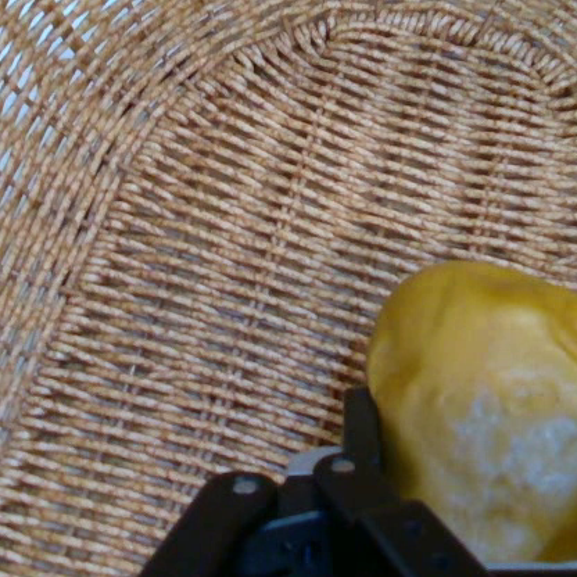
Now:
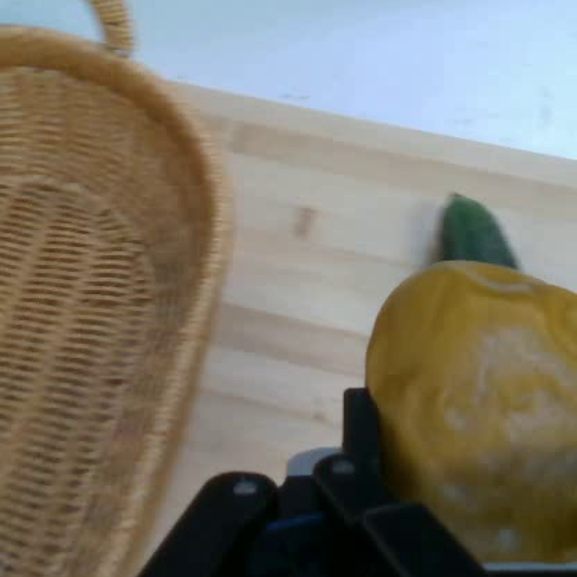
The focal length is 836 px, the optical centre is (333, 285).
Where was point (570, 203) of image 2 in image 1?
out of view
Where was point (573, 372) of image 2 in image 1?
moved
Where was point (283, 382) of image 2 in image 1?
out of view
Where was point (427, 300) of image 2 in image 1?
moved
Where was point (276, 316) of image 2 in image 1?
out of view
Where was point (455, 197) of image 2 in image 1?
out of view
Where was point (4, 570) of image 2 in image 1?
out of view
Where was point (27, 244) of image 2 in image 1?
[439, 142]
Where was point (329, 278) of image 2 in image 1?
out of view
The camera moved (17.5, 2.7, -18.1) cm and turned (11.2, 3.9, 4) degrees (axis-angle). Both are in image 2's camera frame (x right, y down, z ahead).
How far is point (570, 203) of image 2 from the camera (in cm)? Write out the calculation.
Match in image 1: out of view, so can't triangulate
Depth: about 46.1 cm
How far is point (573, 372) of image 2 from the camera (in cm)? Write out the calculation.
Match in image 1: it moved, so can't triangulate
Depth: about 16.3 cm
